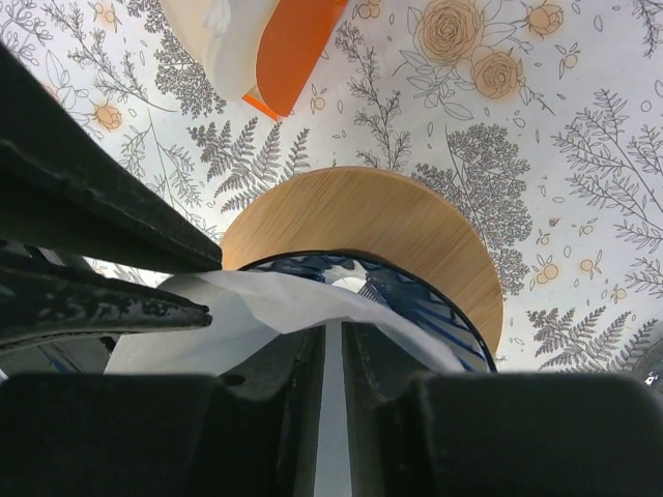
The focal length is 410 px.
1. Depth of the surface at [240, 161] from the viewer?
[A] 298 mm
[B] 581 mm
A
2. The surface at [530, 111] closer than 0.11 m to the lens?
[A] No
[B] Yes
A
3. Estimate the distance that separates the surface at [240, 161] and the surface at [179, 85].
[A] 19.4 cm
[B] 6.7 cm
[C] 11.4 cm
B
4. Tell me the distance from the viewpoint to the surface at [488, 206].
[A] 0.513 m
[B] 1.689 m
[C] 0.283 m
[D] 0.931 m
C
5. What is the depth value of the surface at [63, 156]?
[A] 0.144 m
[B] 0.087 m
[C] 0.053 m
C
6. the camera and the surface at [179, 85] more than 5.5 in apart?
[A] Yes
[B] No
A
